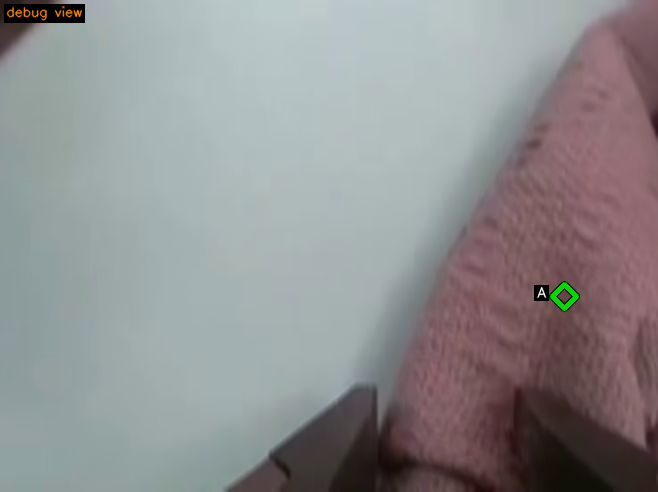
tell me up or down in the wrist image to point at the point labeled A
up

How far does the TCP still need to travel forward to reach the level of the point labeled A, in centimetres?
2.7

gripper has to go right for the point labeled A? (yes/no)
yes

